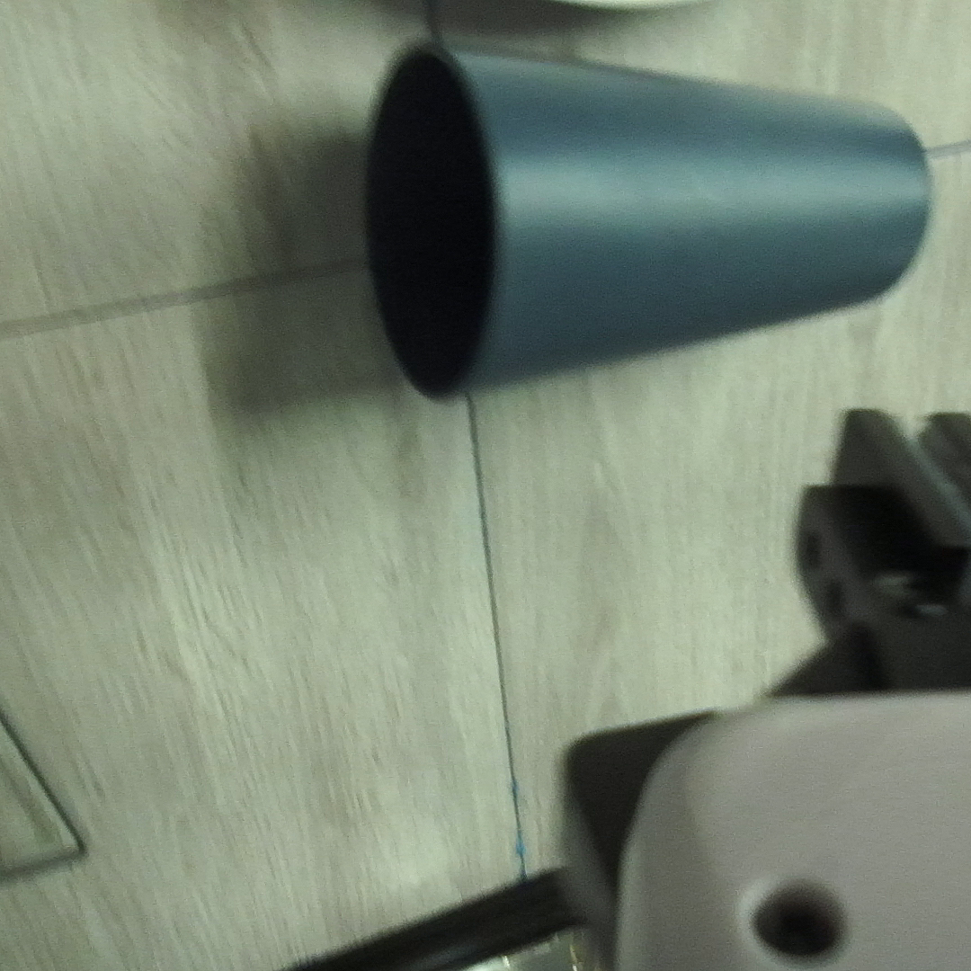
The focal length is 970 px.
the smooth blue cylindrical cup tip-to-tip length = 157 mm
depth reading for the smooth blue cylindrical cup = 222 mm
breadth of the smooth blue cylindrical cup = 70 mm
